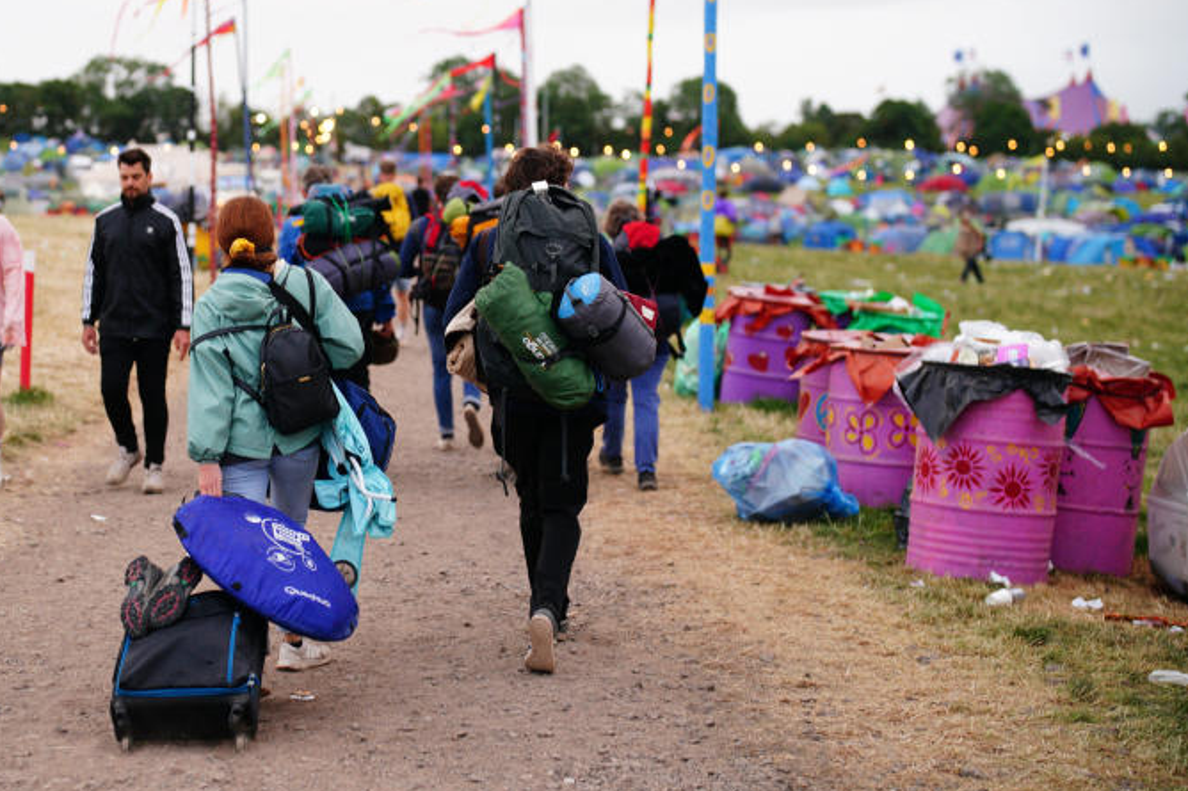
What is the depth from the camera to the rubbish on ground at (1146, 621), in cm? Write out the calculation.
Edges: (1104, 614), (1187, 626)
Real size across the view ≈ 36.9 cm
Apparent size = √((1187 - 1104)² + (626 - 614)²) = 84 px
Focal length ≈ 1380 px
Distance from the camera = focal length · real size / apparent size = 1380 · 36.9 / 84 = 606.2 cm
